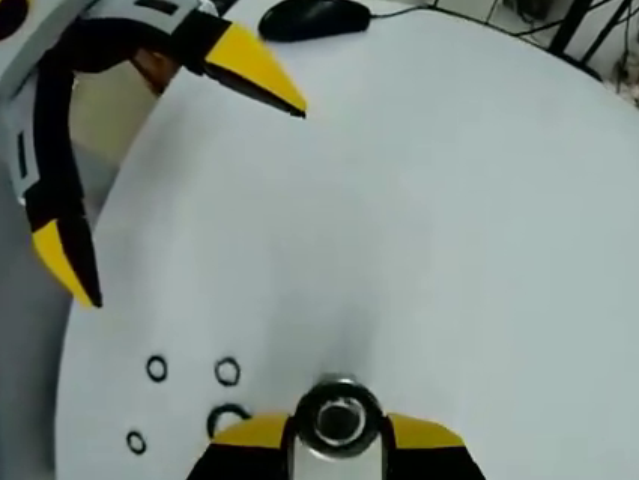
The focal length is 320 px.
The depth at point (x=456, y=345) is 176mm.
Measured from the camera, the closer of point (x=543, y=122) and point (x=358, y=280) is point (x=358, y=280).
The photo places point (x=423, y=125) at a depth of 227mm.
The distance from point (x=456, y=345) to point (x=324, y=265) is 97mm.
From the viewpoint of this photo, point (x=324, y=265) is 197mm away.
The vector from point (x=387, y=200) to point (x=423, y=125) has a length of 74mm.
